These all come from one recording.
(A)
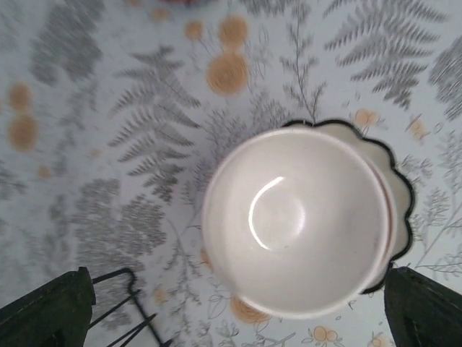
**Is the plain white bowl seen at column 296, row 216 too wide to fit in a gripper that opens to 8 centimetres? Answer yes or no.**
Yes

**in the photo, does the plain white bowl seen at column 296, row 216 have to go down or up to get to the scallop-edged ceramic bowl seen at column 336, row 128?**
Up

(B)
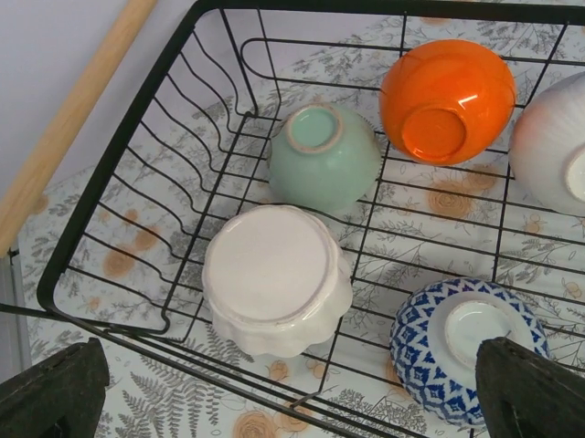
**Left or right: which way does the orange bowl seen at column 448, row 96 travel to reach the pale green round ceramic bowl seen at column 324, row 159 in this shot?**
Left

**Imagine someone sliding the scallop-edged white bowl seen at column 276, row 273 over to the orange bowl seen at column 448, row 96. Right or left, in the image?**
Right

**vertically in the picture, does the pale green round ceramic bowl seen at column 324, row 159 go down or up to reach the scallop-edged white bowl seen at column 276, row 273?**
Down

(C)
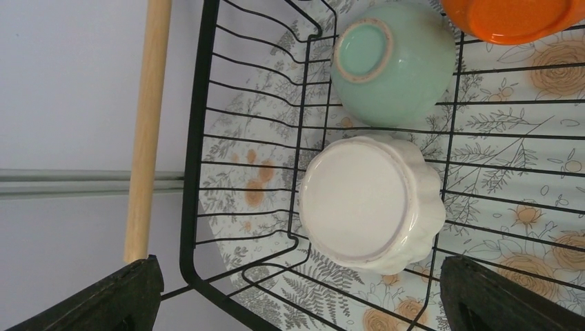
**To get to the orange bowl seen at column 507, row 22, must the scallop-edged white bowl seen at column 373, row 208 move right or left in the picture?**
Right

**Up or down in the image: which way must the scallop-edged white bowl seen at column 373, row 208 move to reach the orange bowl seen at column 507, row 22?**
Up

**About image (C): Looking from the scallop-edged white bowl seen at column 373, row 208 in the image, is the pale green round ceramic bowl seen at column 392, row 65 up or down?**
Up

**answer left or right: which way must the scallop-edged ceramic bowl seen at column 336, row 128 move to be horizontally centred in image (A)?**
Left

